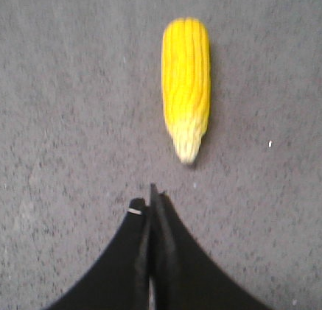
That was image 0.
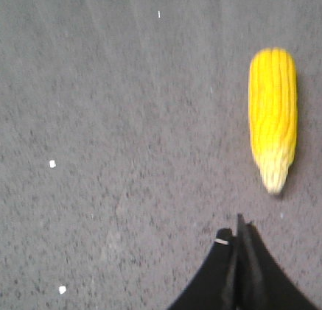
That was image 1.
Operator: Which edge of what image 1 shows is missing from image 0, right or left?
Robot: left
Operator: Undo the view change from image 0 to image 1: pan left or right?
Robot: right
